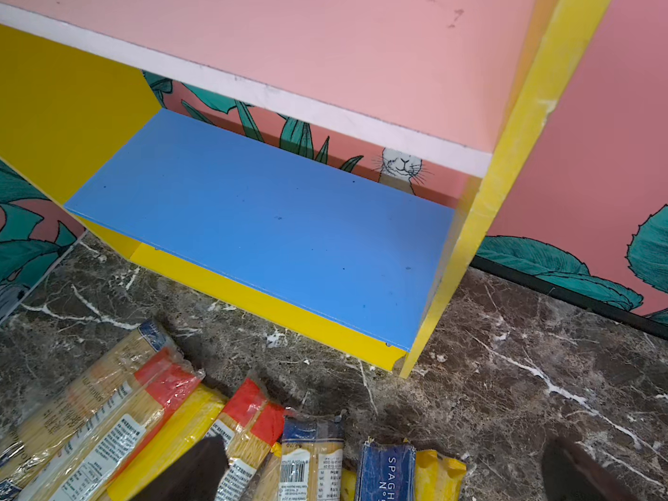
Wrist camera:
[request] Gripper-to-yellow packet at (438, 472) alignment offset, please.
a: left by 72 mm, then down by 316 mm
b: right by 72 mm, then down by 316 mm
c: left by 72 mm, then up by 316 mm
d: right by 72 mm, then up by 316 mm
[reply] b
[request] How far left or right of the fingertips is the white label at (296, 462)?
a: left by 100 mm
b: right by 100 mm
[reply] a
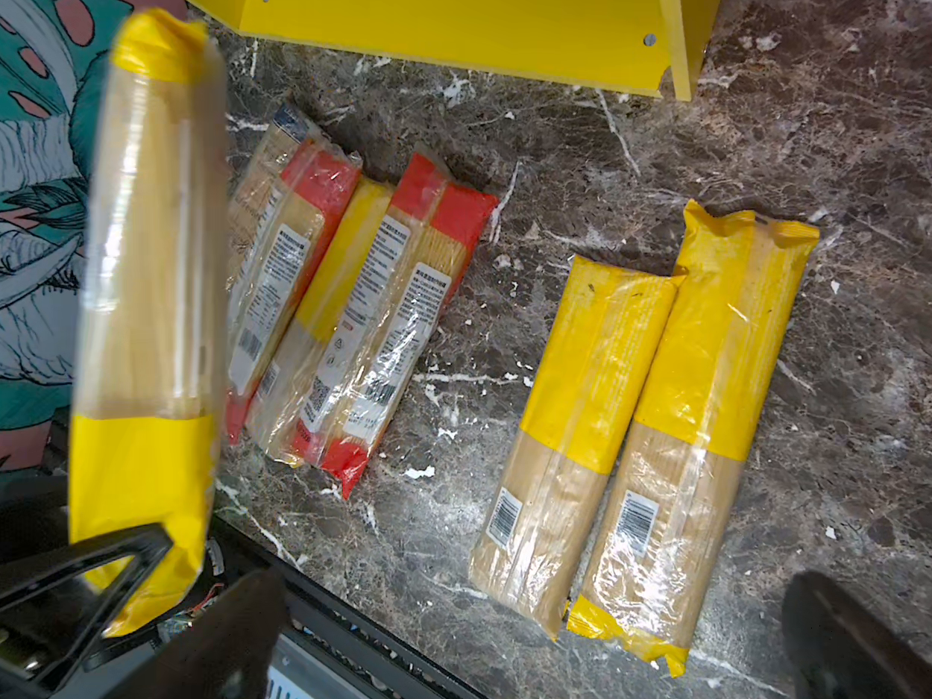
[request] How far left or right of the fingertips is the white label at (285, 257)?
a: left by 230 mm
b: right by 230 mm
[reply] a
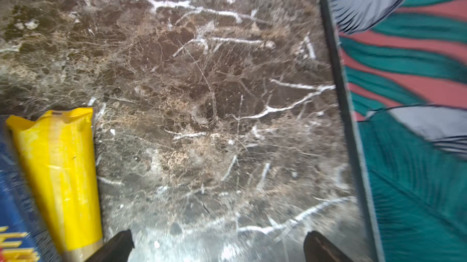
[request] How far left or right of the fingertips is the yellow packet at (53, 141)?
a: right by 196 mm
b: left by 196 mm
[reply] b
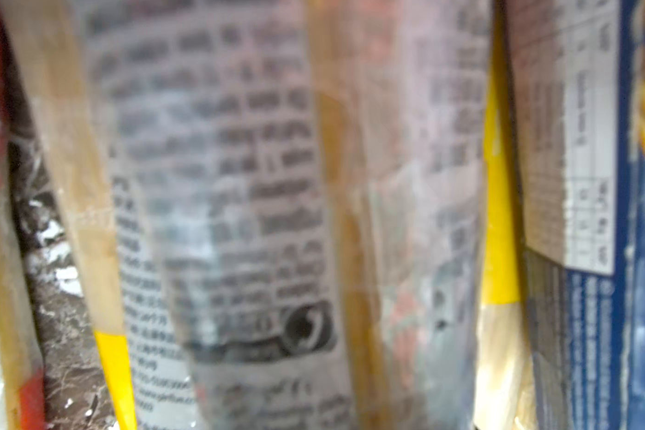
[request] How far left or right of the fingertips is the white label at (563, 9)?
a: right by 39 mm
b: left by 39 mm
[reply] a
